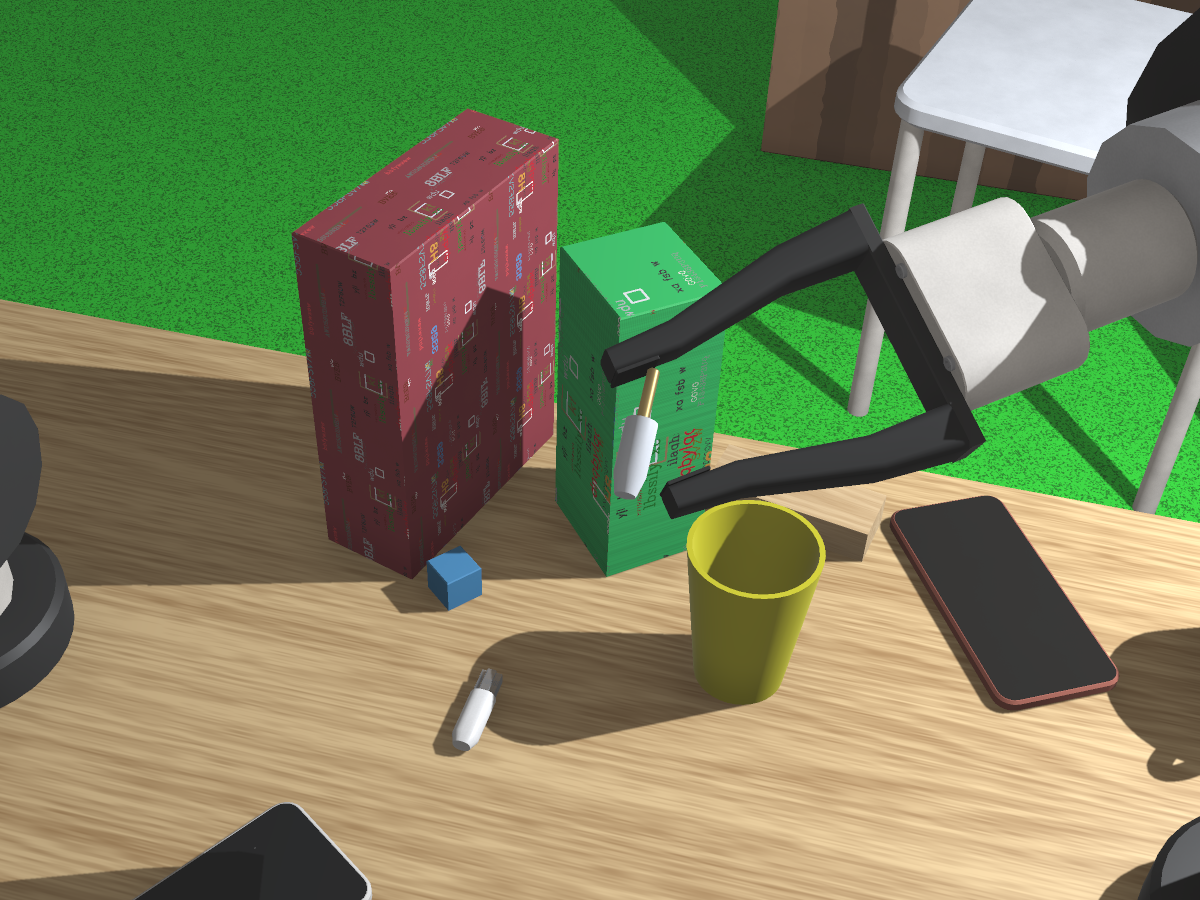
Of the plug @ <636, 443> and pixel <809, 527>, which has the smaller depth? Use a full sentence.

For the plug @ <636, 443> versus pixel <809, 527>, closer to the camera is the plug @ <636, 443>.

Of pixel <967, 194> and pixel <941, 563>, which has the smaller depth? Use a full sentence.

For pixel <967, 194> versus pixel <941, 563>, closer to the camera is pixel <941, 563>.

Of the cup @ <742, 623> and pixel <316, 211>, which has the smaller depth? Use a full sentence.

For the cup @ <742, 623> versus pixel <316, 211>, closer to the camera is the cup @ <742, 623>.

